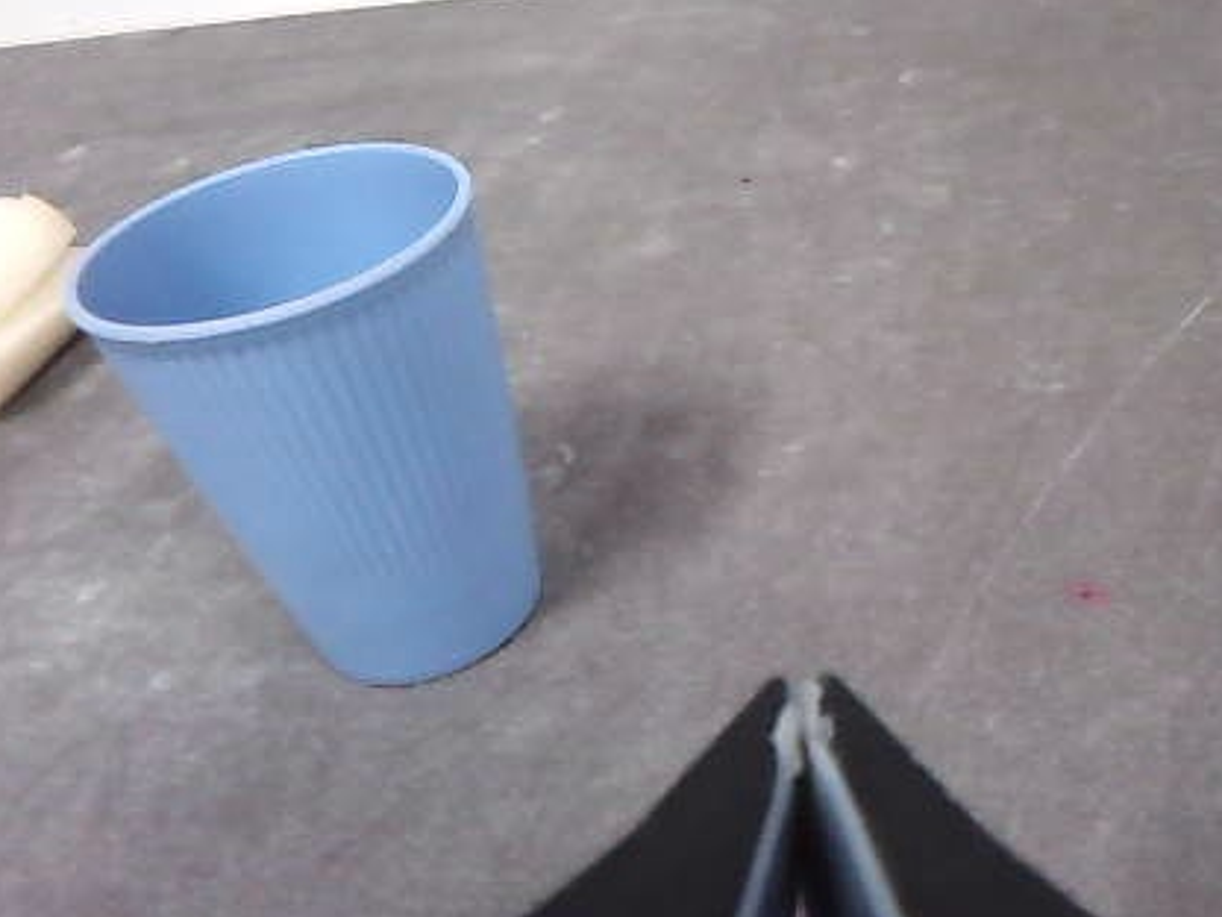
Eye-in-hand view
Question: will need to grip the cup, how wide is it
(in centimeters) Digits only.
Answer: 6.7

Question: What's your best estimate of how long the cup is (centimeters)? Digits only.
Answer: 12.0

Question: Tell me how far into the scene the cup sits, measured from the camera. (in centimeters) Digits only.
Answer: 24.1

